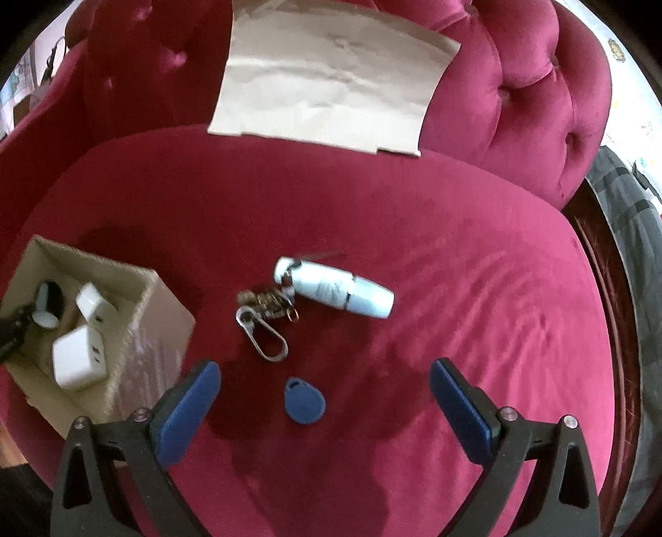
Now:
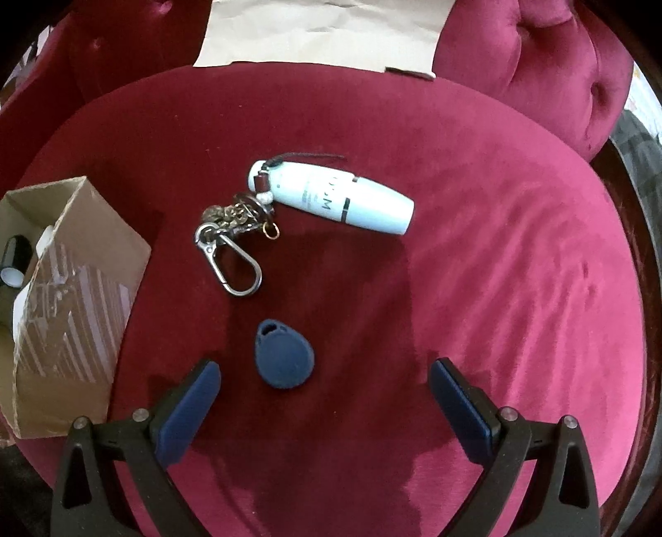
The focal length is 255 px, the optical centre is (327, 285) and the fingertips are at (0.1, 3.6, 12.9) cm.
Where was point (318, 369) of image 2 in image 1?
[327, 410]
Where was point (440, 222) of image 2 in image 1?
[414, 303]
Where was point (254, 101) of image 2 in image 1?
[267, 186]
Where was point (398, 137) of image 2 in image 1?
[386, 227]
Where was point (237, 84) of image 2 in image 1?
[251, 164]
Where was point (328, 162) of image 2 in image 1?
[333, 260]
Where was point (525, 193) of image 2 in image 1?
[489, 265]
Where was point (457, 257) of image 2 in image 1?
[425, 329]
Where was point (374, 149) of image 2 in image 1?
[366, 240]
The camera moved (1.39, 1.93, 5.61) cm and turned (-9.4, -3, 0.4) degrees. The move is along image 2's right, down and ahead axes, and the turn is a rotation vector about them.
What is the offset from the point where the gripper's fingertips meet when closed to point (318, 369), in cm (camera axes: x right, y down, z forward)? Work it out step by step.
Same point in image 1: (327, 410)
Lens distortion: small
Corrected for the turn = (327, 410) rotated by (9.4, 3, -0.4) degrees = (341, 362)
Disparity in x = 341 - 318 = 23 px
Pixels from centre = 341 - 327 = 14 px
Depth = (focal length × move right - pixels from centre × move ahead) / disparity = (255 × 1.39 - 14 × 5.61) / 23 = (354.45 - 78.54) / 23 = 275.91 / 23 = 12.0 cm
Right of the camera = (x - centre x) × depth / focal length = (318 - 327) × 12.0 / 255 = -0.4 cm
Down from the camera = (y - centre y) × depth / focal length = (369 - 285) × 12.0 / 255 = 4.0 cm
Offset = (right, down, depth) - fingertips = (-0.4, 4.0, 12.0) - (0.1, 3.6, 12.9) = (-0.5, 0.4, -0.9) cm
Between the fingers? yes
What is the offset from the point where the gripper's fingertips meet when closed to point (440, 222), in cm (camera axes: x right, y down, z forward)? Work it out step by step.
Same point in image 1: (414, 303)
Lens distortion: too large to triangulate
Depth ≈ 14.1 cm
Right of the camera ≈ 6.9 cm
Down from the camera ≈ -3.9 cm
Offset = (right, down, depth) - fingertips = (6.9, -3.9, 14.1) - (0.1, 3.6, 12.9) = (6.8, -7.5, 1.2) cm
Between the fingers? no
